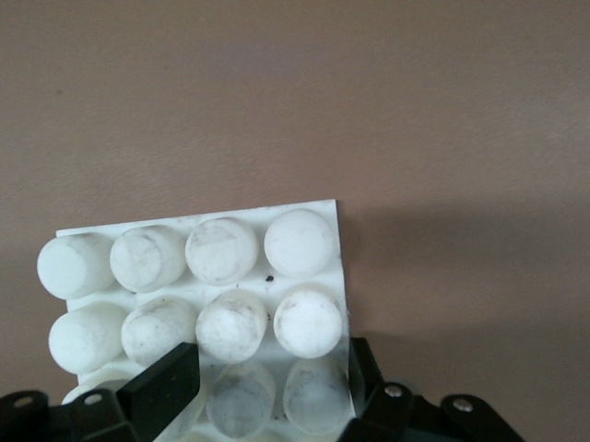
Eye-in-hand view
Please report the distance between the lens and pixel [422, 143]. Report lengths in inches. 6.0
What distance is pixel [539, 27] from the camera at, in inches? 5.8
Of pixel [127, 386] and pixel [542, 253], which has the smaller depth? pixel [127, 386]
From this vantage point, how far off is pixel [223, 332], in inches? 5.5
What's the depth to pixel [372, 373], in inches? 4.8
Pixel [542, 253] and pixel [372, 373]: distance, in inches? 3.6
